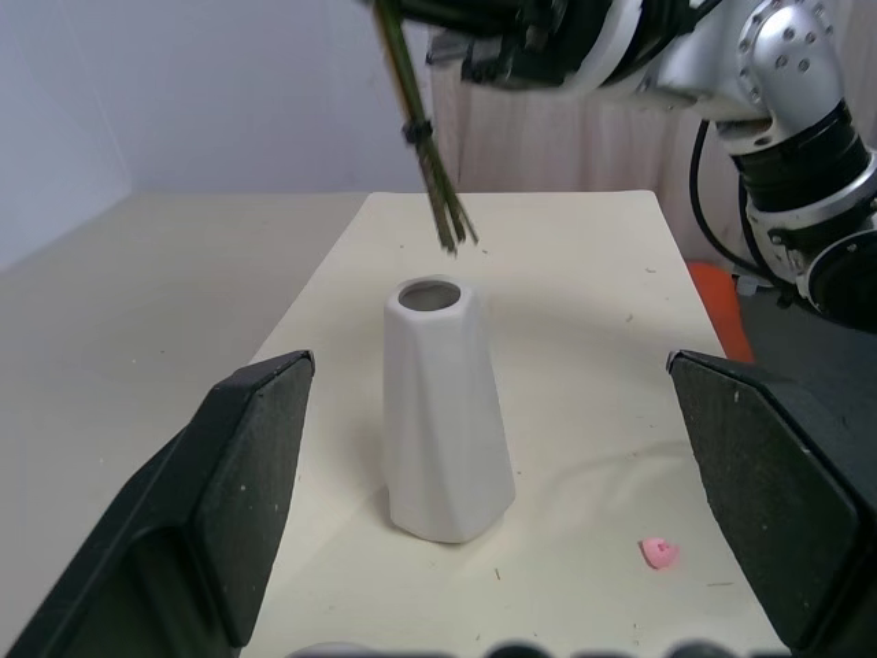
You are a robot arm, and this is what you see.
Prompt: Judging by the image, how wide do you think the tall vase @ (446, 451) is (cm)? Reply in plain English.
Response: Width-wise, the tall vase @ (446, 451) comes in at 6.1 centimetres.

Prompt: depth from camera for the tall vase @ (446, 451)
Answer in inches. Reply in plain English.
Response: The tall vase @ (446, 451) has a depth from the camera of 10.9 inches.

